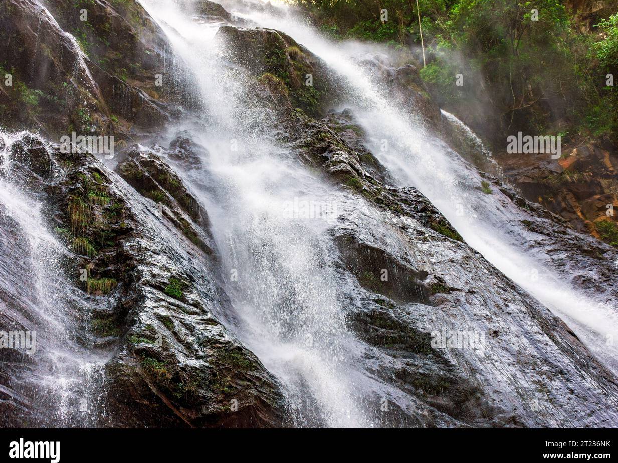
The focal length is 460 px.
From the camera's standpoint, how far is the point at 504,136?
22.8 meters

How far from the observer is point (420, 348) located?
314 inches

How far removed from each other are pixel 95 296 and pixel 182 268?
55.8 inches

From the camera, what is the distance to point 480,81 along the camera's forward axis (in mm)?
22758

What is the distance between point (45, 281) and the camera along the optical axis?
6.50 meters

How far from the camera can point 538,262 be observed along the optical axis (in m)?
13.5

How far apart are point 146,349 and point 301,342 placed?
119 inches

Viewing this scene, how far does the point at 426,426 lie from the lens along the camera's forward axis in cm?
692

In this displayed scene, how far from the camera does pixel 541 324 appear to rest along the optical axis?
932 cm

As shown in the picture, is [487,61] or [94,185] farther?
[487,61]

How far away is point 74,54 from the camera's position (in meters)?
13.1

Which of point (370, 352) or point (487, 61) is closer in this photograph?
point (370, 352)

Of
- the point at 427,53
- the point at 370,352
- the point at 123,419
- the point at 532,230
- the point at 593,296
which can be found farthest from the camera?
the point at 427,53

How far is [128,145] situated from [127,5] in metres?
7.29

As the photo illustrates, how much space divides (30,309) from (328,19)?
27.9 meters

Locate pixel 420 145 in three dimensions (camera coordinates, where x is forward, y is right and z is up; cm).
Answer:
(1834, 446, 342)

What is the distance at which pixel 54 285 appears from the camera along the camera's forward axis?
6573mm

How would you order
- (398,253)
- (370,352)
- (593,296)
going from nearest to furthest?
1. (370,352)
2. (398,253)
3. (593,296)

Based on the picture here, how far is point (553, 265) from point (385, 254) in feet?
22.5

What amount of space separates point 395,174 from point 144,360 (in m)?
11.7

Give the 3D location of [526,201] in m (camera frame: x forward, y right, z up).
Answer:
(16.45, 7.79, 1.07)

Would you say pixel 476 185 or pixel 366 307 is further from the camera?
pixel 476 185
